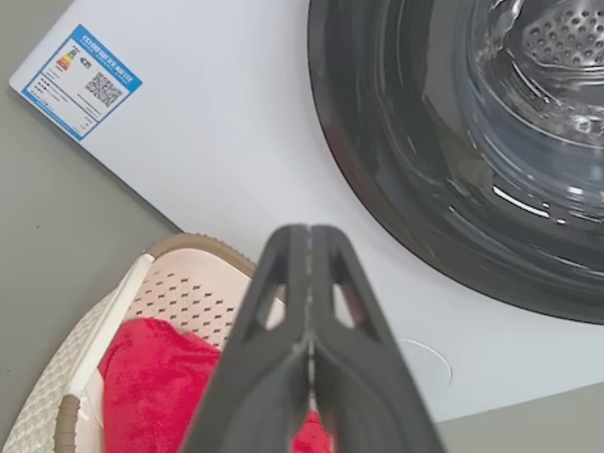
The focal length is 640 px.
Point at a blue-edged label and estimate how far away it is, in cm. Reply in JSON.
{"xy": [84, 80], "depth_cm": 56.0}
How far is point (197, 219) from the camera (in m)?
0.64
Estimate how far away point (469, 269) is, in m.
0.56
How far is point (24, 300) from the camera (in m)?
0.53
